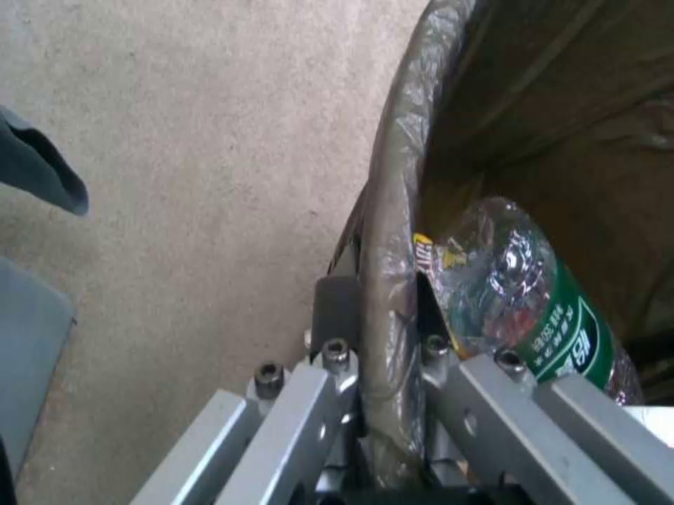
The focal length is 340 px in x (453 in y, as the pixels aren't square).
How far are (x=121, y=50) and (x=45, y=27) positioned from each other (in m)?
0.088

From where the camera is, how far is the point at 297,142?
0.446m

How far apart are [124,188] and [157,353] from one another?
15.0 centimetres

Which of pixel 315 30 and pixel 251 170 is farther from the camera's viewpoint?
pixel 315 30

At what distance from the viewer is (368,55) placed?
0.502 meters

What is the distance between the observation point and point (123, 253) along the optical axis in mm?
378

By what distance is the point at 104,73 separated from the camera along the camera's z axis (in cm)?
42.5

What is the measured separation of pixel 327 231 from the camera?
0.422 m

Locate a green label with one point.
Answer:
(566, 324)

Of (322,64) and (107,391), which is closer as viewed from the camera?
(107,391)

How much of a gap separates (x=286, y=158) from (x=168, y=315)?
0.636 ft

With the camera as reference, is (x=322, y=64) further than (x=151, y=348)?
Yes

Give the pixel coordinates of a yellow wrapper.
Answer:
(425, 253)

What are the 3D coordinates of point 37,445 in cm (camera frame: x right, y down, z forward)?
(-28.1, 13.7, 32.4)

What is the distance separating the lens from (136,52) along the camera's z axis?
0.438 meters

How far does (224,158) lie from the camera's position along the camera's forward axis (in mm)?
423

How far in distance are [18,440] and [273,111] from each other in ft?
1.194

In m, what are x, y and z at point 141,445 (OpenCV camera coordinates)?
(-0.190, 0.142, 0.337)

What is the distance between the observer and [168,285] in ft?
1.235
